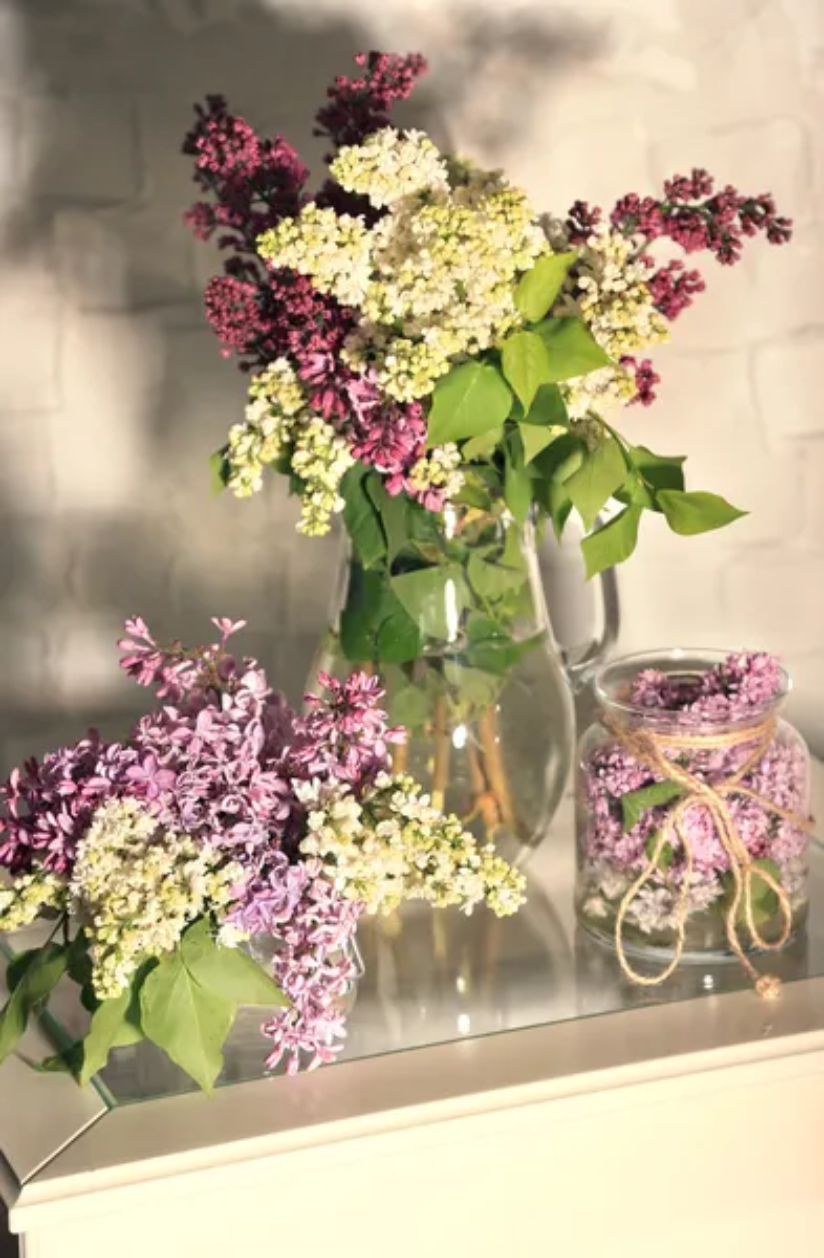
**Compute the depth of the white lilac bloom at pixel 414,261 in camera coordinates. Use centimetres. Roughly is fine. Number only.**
152

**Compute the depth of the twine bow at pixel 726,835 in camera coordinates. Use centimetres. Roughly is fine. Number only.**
161

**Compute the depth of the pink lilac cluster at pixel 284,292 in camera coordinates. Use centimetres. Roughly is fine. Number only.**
156

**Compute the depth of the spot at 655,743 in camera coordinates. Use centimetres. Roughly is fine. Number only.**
162

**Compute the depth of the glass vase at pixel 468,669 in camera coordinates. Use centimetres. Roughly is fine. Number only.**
168

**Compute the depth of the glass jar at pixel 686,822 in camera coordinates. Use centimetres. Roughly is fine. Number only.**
161

